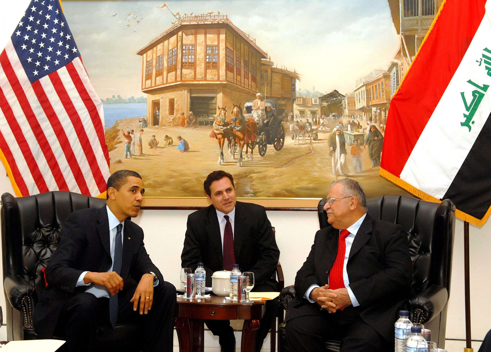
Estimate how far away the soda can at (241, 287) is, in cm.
324.2
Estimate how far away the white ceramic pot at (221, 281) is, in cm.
343.0
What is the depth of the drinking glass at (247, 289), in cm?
324.8
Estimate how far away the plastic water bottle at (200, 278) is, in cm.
338.5
